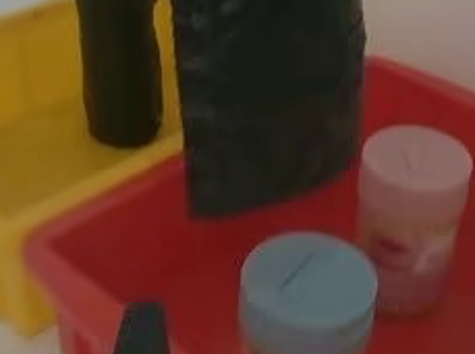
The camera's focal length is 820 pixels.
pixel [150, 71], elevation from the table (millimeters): 51
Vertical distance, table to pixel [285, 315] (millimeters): 84
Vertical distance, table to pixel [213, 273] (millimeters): 0
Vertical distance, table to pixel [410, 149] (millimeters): 83
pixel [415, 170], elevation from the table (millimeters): 82
